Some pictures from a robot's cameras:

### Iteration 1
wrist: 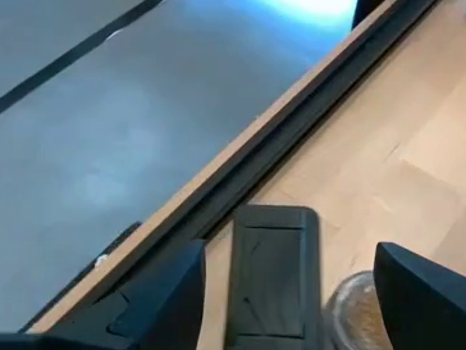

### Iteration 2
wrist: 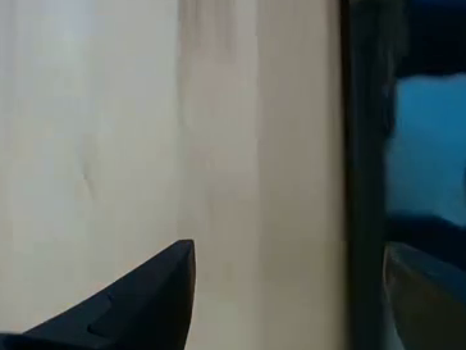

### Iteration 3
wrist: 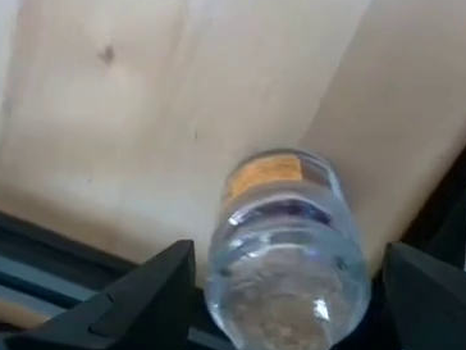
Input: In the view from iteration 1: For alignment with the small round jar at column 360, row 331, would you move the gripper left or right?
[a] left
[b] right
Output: b
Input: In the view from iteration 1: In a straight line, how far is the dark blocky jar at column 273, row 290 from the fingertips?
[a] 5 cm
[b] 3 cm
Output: b
